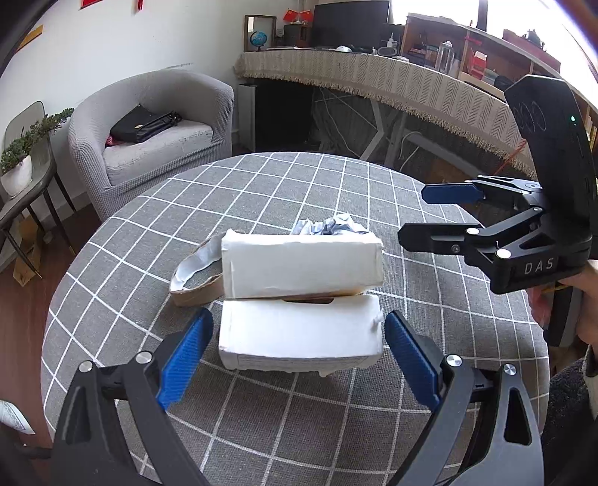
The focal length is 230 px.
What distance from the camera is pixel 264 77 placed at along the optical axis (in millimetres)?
1040

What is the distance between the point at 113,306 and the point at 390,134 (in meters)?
1.217

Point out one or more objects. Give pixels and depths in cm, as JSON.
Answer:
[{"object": "grey checked cloth", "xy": [284, 411], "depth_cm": 9.8}, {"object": "crumpled paper ball", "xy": [329, 226], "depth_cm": 14.3}, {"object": "flat white box", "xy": [299, 337], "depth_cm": 9.3}, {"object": "fringed cloth", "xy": [374, 79], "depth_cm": 63.2}]

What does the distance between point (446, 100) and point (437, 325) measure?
0.707 meters

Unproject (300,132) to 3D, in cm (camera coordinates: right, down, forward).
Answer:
(2.1, -82.6, 150.2)

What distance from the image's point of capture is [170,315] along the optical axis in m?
0.129

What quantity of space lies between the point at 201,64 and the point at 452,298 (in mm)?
1592

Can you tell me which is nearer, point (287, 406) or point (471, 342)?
point (287, 406)

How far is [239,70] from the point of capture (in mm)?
1140

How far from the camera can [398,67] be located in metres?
0.537

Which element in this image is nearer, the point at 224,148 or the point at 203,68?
the point at 224,148

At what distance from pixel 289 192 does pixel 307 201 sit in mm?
23

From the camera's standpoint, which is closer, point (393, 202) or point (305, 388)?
point (305, 388)

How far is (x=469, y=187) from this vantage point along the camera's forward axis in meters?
0.150

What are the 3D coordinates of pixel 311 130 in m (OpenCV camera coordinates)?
(0.105, -0.862, 1.541)

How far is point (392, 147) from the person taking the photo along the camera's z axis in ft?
3.247

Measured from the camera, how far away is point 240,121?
1355 mm

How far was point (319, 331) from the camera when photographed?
0.095m
